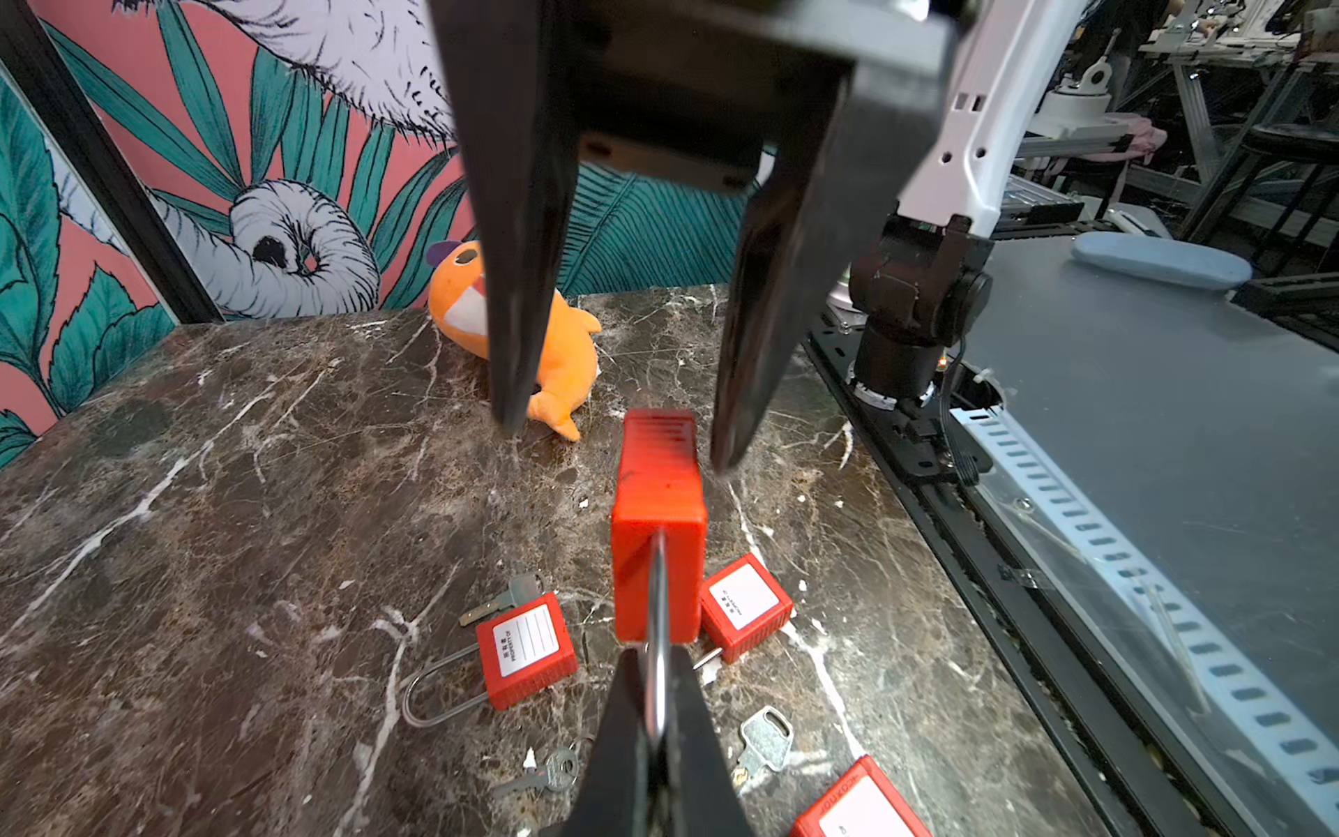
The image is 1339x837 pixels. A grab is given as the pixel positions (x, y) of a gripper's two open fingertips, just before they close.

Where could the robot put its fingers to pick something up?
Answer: [[467, 684], [585, 625]]

